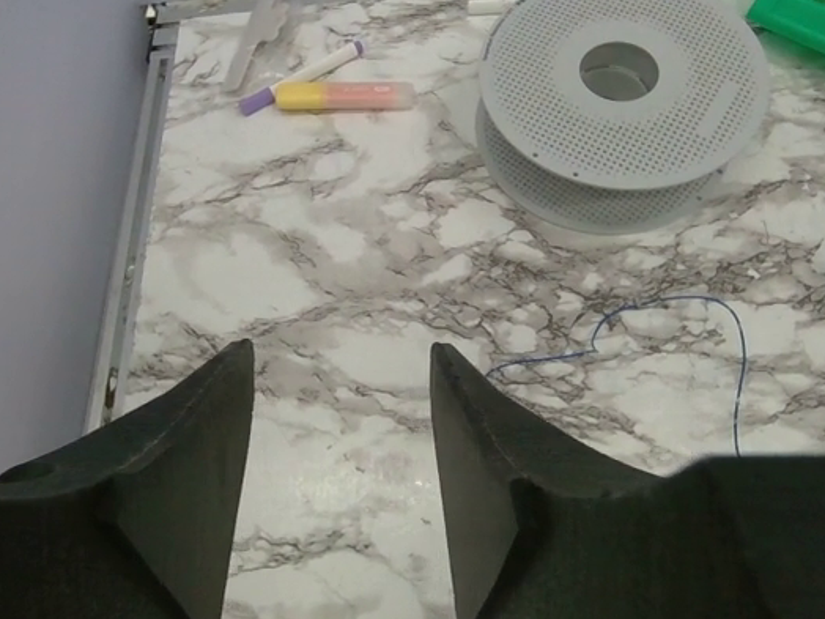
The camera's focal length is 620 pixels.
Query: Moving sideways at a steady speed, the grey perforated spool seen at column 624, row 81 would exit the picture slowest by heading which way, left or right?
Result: left
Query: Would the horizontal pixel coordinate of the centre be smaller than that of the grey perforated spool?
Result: yes
